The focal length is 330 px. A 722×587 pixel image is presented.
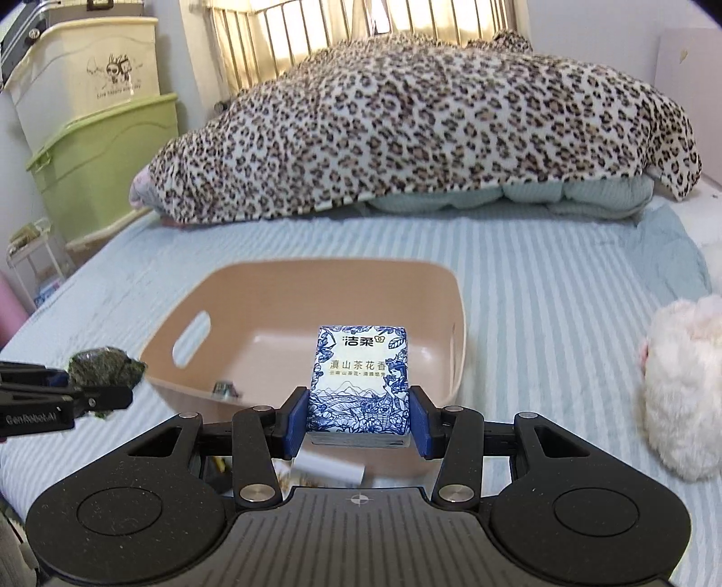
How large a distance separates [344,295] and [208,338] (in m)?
0.178

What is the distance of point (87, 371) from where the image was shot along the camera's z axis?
0.180 m

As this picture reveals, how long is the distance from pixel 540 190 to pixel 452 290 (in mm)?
493

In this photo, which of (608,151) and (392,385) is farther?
(608,151)

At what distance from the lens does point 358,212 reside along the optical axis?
0.735 m

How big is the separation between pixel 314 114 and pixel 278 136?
0.351 ft

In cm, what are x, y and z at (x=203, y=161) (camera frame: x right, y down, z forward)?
(-41.2, -41.6, 76.3)

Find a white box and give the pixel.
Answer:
(327, 472)

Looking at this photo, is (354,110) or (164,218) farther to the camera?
(164,218)

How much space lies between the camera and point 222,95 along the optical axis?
4.398 ft

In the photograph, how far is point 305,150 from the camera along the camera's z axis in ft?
2.159

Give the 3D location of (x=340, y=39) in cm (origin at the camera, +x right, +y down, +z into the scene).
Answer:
(-10.1, -157.9, 143.2)

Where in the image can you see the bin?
[458, 316]

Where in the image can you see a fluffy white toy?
(682,393)

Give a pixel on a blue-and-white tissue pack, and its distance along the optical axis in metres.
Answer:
(359, 375), 0.137 metres

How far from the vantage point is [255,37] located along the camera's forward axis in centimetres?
142.6

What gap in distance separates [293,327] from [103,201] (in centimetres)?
108.9

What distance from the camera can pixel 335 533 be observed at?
0.048m

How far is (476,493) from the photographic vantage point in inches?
2.27

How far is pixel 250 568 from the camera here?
0.039 meters

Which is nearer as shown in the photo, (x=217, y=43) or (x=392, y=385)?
(x=392, y=385)
